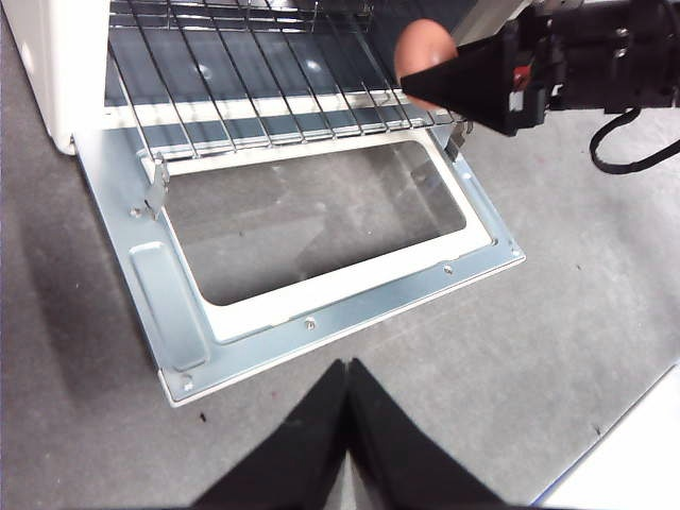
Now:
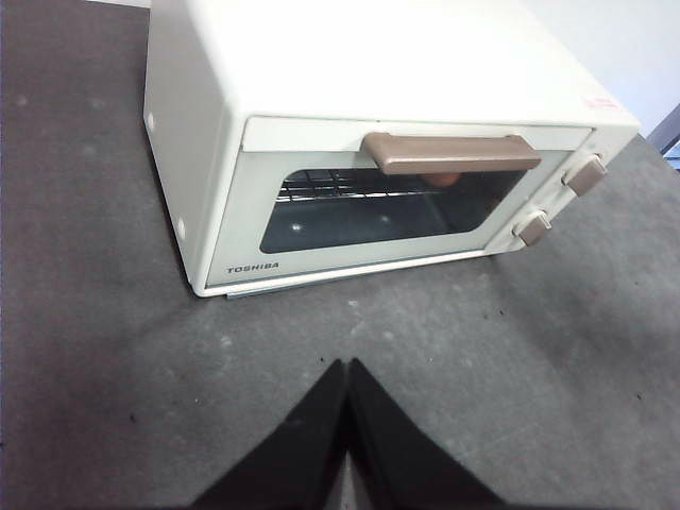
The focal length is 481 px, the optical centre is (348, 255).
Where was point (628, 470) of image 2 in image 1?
[567, 335]
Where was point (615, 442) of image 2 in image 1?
[555, 308]
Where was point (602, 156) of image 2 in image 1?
out of view
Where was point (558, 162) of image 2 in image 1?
out of view
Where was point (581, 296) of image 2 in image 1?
[529, 162]
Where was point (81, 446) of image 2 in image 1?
out of view
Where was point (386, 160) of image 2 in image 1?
out of view
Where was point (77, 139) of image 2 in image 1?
out of view
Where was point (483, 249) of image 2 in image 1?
hidden
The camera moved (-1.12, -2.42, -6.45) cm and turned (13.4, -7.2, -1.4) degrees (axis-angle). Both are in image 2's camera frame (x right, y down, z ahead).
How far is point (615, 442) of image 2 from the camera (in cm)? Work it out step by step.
Same point in image 1: (555, 308)
Lens distortion: small
Without the rotation = (555, 308) rotated by (-13.4, 7.2, 1.4) degrees = (644, 442)
Disparity in x = 644 - 615 = 29 px
Pixels from centre = 644 - 348 = 296 px
Depth = (focal length · move right - pixels from centre · move ahead) / disparity = (481 · (-1.12) - 296 · (-6.45)) / 29 = (-538.72 - (-1909.2)) / 29 = 1370.48 / 29 = 47.3 cm
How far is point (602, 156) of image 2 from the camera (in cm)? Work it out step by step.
Same point in image 1: out of view, so can't triangulate
Depth ≈ 43.5 cm
